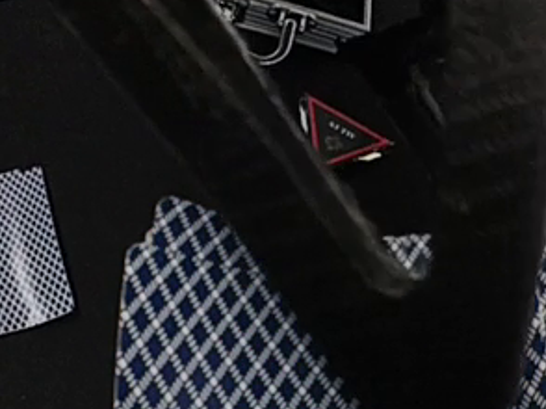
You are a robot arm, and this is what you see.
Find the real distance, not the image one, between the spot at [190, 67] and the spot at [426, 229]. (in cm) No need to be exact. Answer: ~33 centimetres
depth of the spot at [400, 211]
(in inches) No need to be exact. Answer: ~15 inches
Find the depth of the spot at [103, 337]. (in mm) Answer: ~287 millimetres
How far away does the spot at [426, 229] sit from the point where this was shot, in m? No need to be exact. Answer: ~0.38 metres
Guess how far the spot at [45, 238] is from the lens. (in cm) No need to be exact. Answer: ~30 centimetres
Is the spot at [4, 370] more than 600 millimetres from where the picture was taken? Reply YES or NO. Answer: NO
